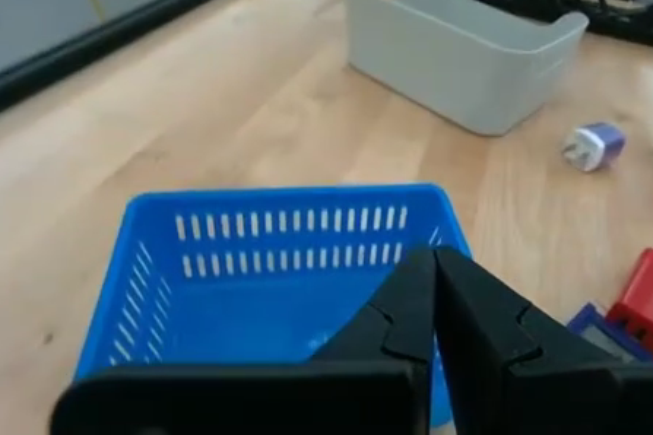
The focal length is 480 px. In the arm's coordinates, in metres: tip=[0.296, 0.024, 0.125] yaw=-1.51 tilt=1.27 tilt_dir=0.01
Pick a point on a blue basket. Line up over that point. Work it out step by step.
Blue basket: at (247, 269)
Going straight down, the gripper lands: below the picture
Error right in the picture ≈ -0.068 m
Error up in the picture ≈ 0.098 m
Picture right, in the arm's axes = (cos(yaw), sin(yaw)) = (cos(-1.51), sin(-1.51)) = (0.061, -0.998)
Picture up, in the arm's axes = (-sin(yaw), cos(yaw)) = (0.998, 0.061)
Move = error right × picture right + error up × picture up = -0.068 × (0.061, -0.998) + 0.098 × (0.998, 0.061) = (0.094, 0.074) m
New position = tip + move = (0.296, 0.024) + (0.094, 0.074) = (0.390, 0.098) m
Distance to move = √(0.094² + 0.074²) = 0.120 m
Lined up before moving (within 0.02 m)? 0.120 ≥ 0.02, so no
